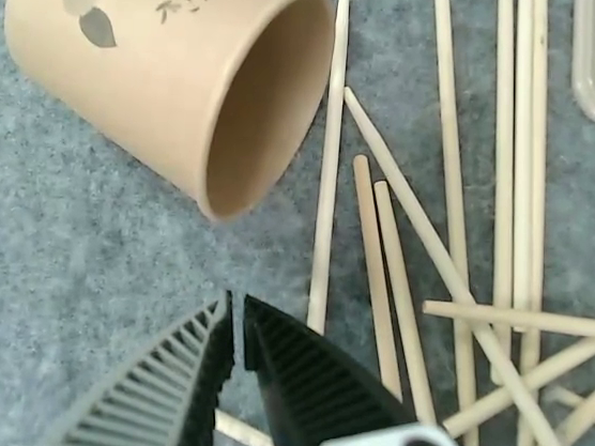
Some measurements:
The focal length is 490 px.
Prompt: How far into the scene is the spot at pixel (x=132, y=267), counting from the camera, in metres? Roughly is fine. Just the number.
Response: 0.18

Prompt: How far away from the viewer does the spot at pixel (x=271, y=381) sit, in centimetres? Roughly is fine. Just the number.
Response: 10

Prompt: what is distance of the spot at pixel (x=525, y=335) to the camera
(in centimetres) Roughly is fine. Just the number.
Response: 16

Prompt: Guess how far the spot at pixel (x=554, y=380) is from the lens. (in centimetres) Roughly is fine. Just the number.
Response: 17

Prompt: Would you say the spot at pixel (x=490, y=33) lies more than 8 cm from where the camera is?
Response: yes

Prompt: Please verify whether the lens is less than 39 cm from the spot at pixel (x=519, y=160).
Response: yes

